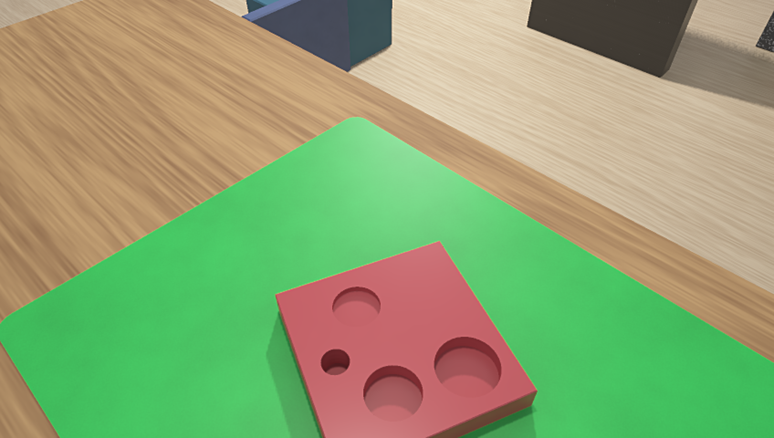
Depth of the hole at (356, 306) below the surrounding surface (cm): 0.4
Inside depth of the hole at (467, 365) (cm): 0.9
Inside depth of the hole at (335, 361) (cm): 1.5
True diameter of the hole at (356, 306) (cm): 2.7
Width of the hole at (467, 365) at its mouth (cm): 3.4
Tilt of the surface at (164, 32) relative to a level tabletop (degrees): 0
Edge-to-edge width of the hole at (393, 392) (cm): 2.9
